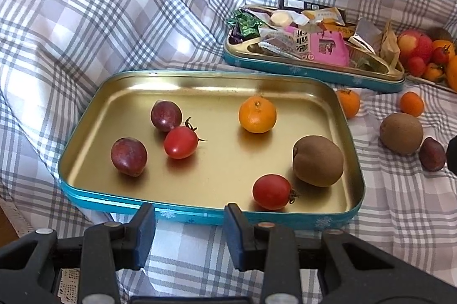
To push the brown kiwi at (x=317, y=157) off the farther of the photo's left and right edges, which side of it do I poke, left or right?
right
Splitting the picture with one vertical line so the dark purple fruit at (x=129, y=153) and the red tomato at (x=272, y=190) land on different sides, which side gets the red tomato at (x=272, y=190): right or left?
right
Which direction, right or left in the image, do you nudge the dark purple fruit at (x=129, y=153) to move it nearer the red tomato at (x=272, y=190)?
right
